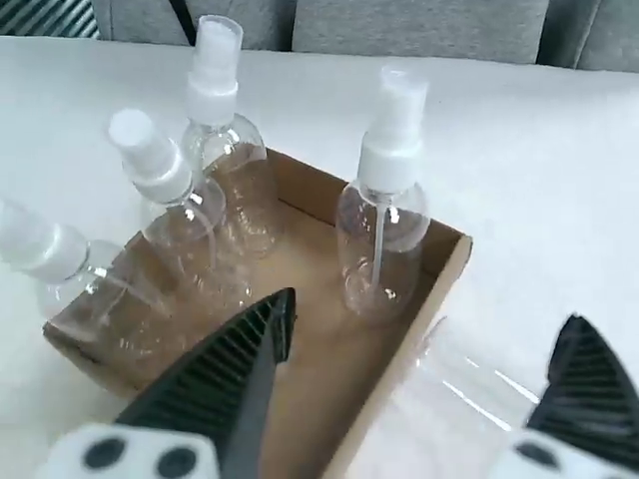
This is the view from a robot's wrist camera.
Prompt: Which has the larger distance to the camera, the cardboard box seen at (x=301, y=400) or the spot at pixel (x=595, y=172)?
Response: the spot at pixel (x=595, y=172)

Prompt: Give me the range from the camera to the spot at pixel (x=472, y=16). I need it in centimeters. Roughly is fine.
Response: roughly 37 cm

Prompt: How far back from the lens is the spot at pixel (x=37, y=47) (centimeters)? Roughly is fine.
Response: roughly 48 cm

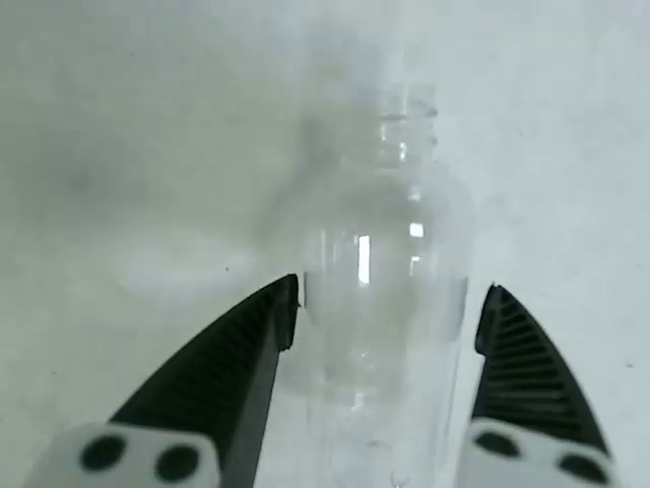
Prompt: Which has the larger distance to the camera, the spot at pixel (x=573, y=323) or the spot at pixel (x=600, y=98)?
Response: the spot at pixel (x=573, y=323)

Prompt: Give me the range from the camera to the spot at pixel (x=436, y=245). I need it in centimeters. Roughly is fine.
Response: roughly 15 cm

Prompt: How far back from the lens is the spot at pixel (x=57, y=182) (centimeters)? Roughly is fine.
Response: roughly 14 cm

